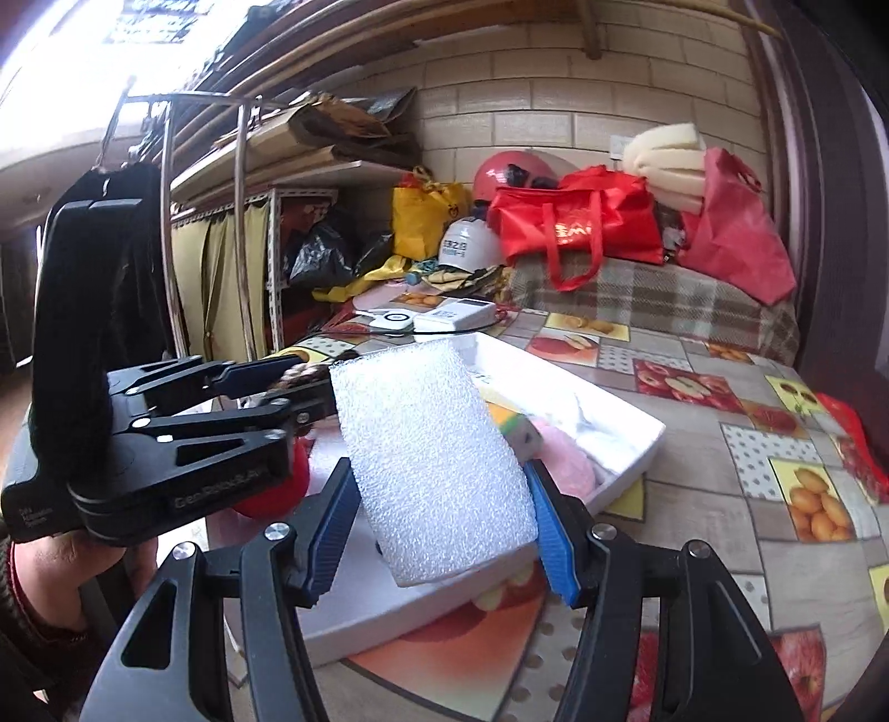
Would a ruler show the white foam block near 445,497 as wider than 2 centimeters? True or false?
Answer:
True
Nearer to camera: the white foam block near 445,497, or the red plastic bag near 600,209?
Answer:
The white foam block, by the look of it.
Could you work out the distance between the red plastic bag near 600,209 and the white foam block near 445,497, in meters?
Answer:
roughly 0.668 meters
